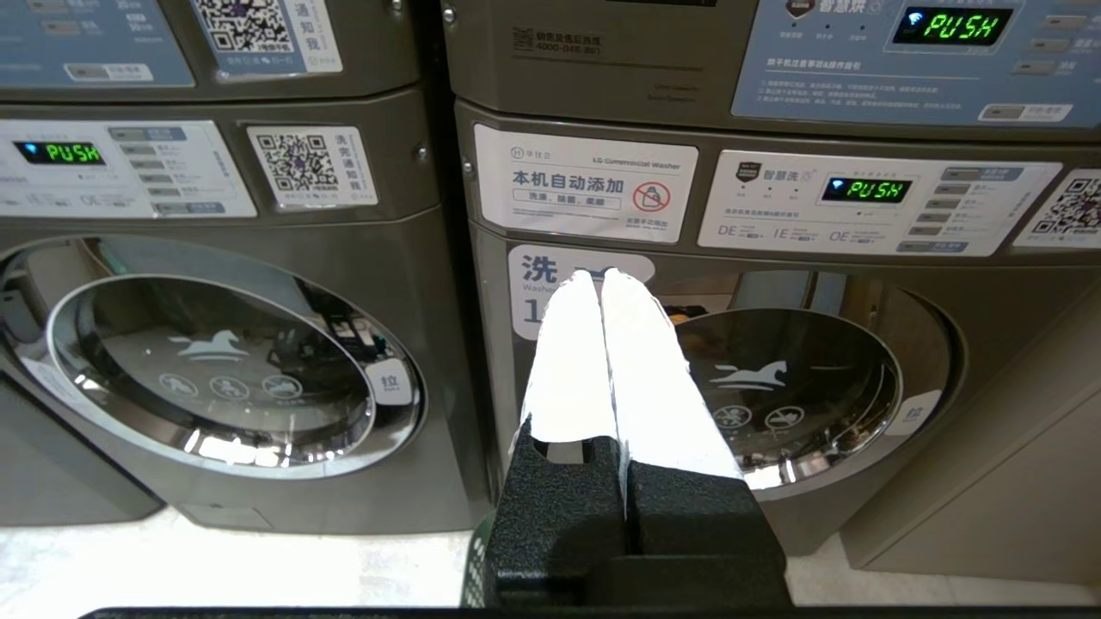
From one end to the other, the numbered instruction sticker near (x=575, y=186) is roughly 18.8 cm.
From the look of it, the numbered instruction sticker near (x=575, y=186) is 50.4 cm from the camera.
